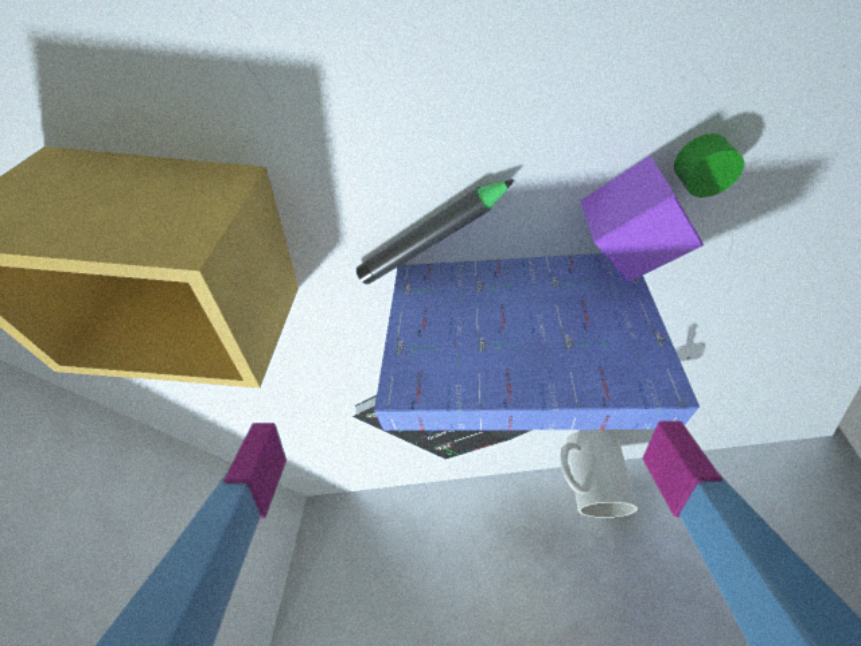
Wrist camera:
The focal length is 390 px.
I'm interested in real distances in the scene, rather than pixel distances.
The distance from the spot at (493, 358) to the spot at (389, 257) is 4.4 inches.
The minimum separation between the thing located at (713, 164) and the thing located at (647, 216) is 0.3 inches.
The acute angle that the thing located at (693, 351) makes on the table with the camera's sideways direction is 68 deg.
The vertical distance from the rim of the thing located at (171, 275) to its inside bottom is 3.7 inches.
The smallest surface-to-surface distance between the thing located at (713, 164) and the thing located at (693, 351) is 6.1 inches.
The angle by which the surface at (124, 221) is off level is 90 deg.
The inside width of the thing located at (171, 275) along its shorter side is 3.8 inches.
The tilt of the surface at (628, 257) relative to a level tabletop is 0 deg.
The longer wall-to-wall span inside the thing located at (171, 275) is 5.1 inches.
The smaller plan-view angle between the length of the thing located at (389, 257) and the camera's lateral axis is 39 deg.
